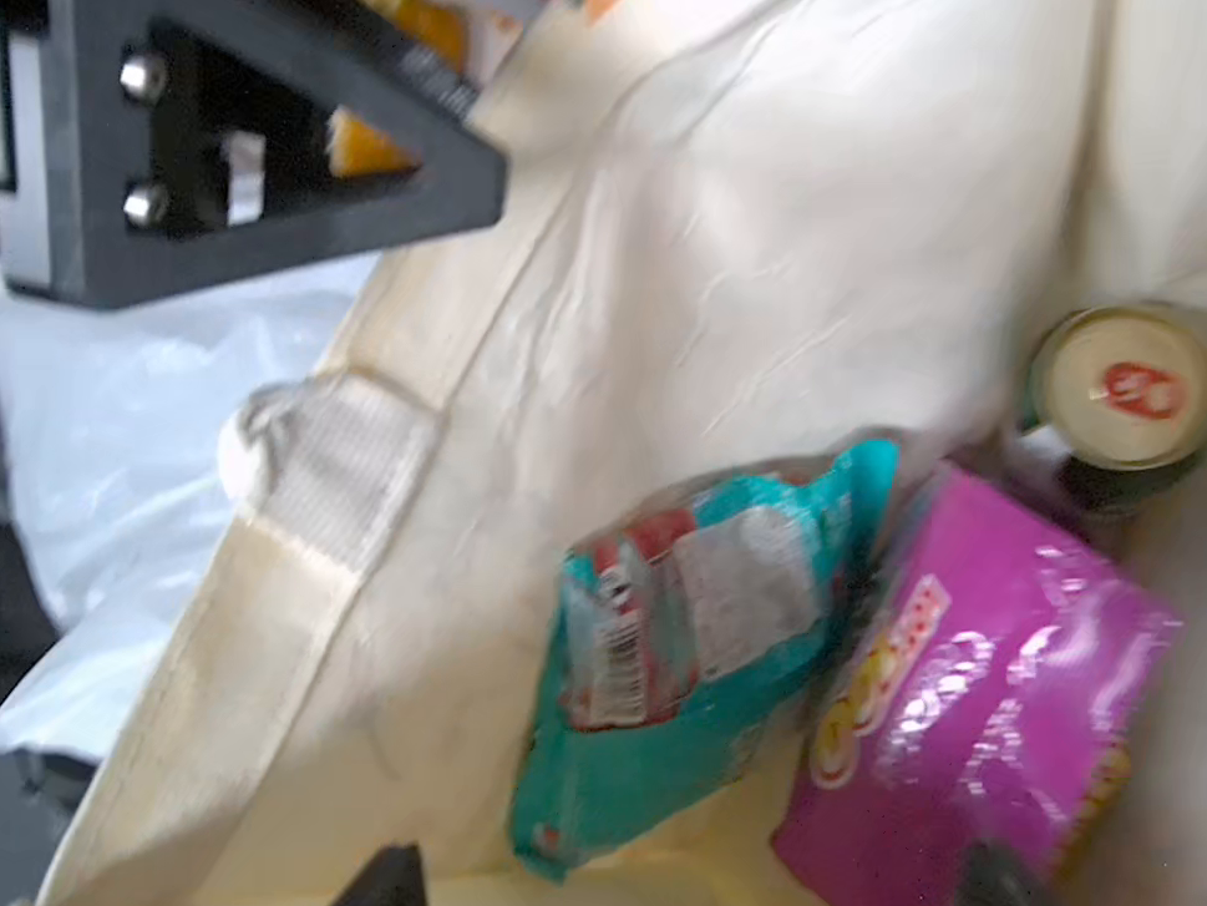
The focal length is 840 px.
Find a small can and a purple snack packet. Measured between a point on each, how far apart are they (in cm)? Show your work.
Small can: pixel (1126, 373), depth ≈ 27.7 cm
Purple snack packet: pixel (985, 691), depth ≈ 23.4 cm
Difference in the image plane ≈ 10.6 cm
Depth difference = 27.7 − 23.4 = 4.3 cm
Total distance = √(difference in the image plane² + depth difference²) = √(10.6² + 4.3²) = 11.4 cm
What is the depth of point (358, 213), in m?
0.16
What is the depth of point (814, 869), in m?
0.25
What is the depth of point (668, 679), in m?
0.28
